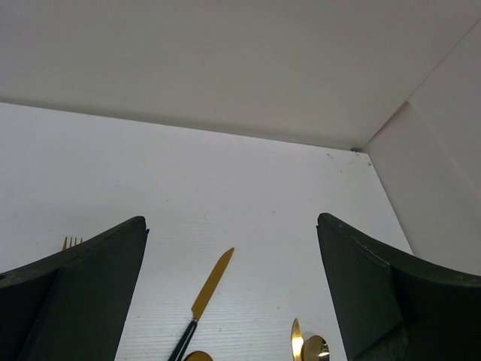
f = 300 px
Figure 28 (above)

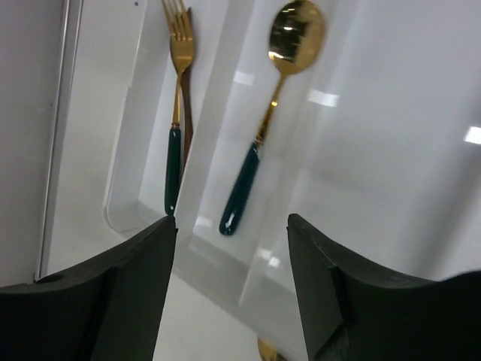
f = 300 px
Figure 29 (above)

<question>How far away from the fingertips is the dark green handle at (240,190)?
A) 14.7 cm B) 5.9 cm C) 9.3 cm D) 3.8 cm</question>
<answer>C)</answer>
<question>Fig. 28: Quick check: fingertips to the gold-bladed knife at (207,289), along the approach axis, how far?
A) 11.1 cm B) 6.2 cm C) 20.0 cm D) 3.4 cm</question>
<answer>B)</answer>
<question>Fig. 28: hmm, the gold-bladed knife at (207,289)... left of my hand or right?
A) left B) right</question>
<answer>A)</answer>
